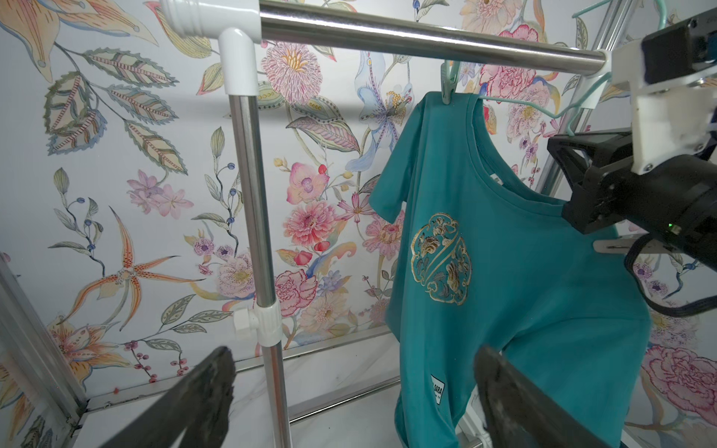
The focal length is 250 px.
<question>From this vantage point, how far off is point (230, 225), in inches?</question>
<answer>19.9 in</answer>
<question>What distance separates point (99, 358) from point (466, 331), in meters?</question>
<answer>0.722 m</answer>
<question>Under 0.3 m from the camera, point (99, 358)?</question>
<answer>Nope</answer>
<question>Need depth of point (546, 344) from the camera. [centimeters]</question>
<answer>30.1 cm</answer>
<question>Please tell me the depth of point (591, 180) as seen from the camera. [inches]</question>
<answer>8.1 in</answer>
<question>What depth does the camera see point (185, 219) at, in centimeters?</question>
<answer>47.2 cm</answer>
